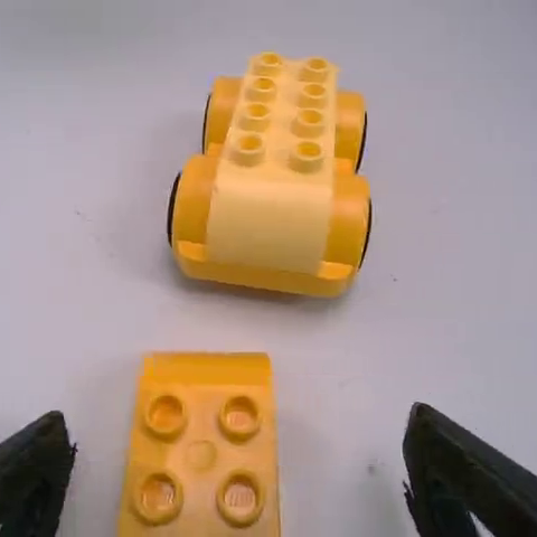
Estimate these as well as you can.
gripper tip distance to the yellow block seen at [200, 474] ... 1.2 cm
